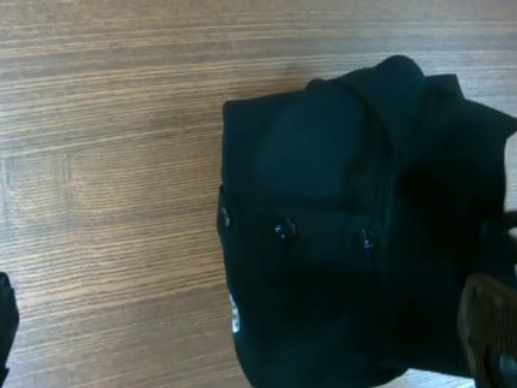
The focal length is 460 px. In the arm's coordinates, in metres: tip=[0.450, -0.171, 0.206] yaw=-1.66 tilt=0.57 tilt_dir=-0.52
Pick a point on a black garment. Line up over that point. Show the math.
Black garment: at (361, 196)
Going straight down, the gripper lands at: (154, 202)
Error right in the picture ≈ 0.109 m
Error up in the picture ≈ 0.009 m
Picture right, in the arm's axes = (cos(yaw), sin(yaw)) = (cos(-1.66), sin(-1.66)) = (-0.089, -0.996)
Picture up, in the arm's axes = (-sin(yaw), cos(yaw)) = (0.996, -0.089)
Move = error right × picture right + error up × picture up = 0.109 × (-0.089, -0.996) + 0.009 × (0.996, -0.089) = (-0.001, -0.109) m
Goal = tip + move = (0.450, -0.171) + (-0.001, -0.109) = (0.449, -0.280) m
Distance to move = √((-0.001)² + (-0.109)²) = 0.109 m
Lined up before moving (within 0.02 m)? 0.109 ≥ 0.02, so no
